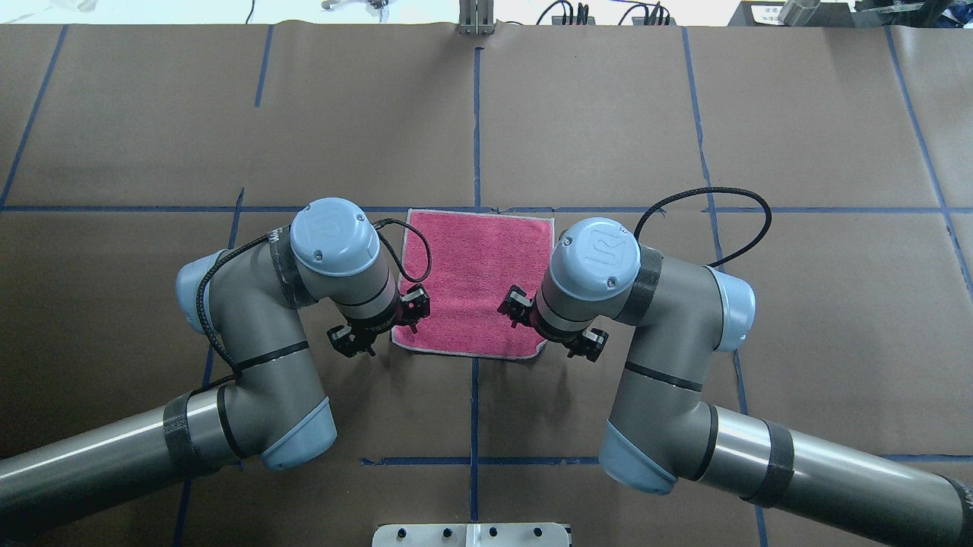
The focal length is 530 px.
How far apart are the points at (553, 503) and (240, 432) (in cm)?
43.5
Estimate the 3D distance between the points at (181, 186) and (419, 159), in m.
0.406
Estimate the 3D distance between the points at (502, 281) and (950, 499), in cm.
57.3
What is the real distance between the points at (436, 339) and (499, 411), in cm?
14.3
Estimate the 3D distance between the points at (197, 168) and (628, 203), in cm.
74.7
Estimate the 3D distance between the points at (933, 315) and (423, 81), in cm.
93.8
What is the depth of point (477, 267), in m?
0.854
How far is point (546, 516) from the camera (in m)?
0.731
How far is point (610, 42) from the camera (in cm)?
102.8
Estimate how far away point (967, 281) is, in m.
0.860
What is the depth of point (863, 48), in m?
1.028
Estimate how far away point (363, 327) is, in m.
0.648
